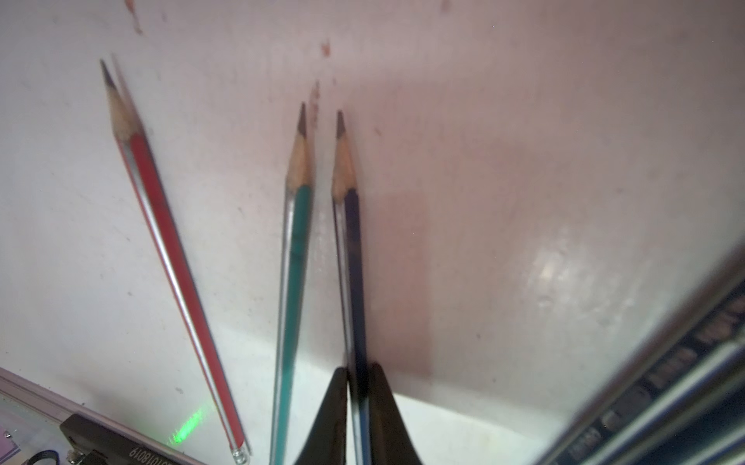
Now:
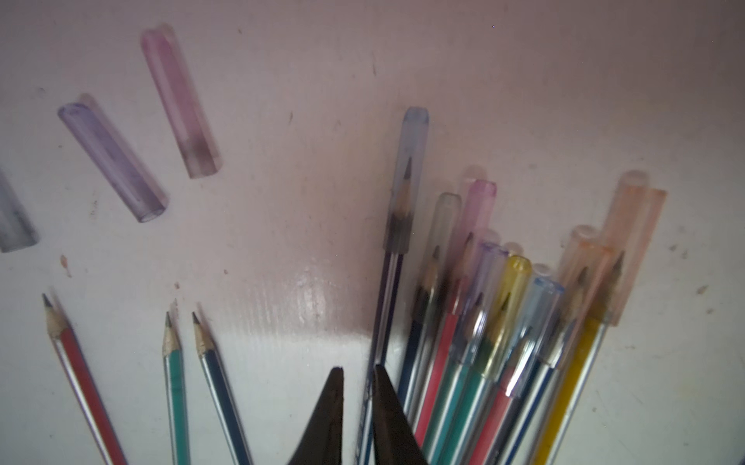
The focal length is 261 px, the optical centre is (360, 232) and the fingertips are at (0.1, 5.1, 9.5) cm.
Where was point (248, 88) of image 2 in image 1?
out of view
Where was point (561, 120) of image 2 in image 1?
out of view
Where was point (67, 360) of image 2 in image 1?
[140, 183]
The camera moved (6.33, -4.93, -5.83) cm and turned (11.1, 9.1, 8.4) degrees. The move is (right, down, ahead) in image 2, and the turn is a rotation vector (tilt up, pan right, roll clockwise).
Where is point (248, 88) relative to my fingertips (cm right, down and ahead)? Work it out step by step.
In image 1: out of view, so can't triangulate
Depth by eye: about 9.8 cm
Right of the camera: about -4.2 cm
Down from the camera: about -5.0 cm
From the fingertips = (right, down, depth) - fingertips = (-4.2, -5.0, 9.8) - (0.1, 5.1, 9.5) = (-4.3, -10.1, 0.3) cm
Is that point where the fingertips would close? no
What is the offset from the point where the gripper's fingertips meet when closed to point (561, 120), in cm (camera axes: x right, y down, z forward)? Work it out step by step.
In image 1: out of view, so can't triangulate
Depth by eye: about 9.0 cm
Right of the camera: about 7.0 cm
Down from the camera: about -3.6 cm
From the fingertips = (right, down, depth) - fingertips = (7.0, -3.6, 9.0) - (0.1, 5.1, 9.5) = (6.9, -8.7, -0.5) cm
Is that point where the fingertips would close? no
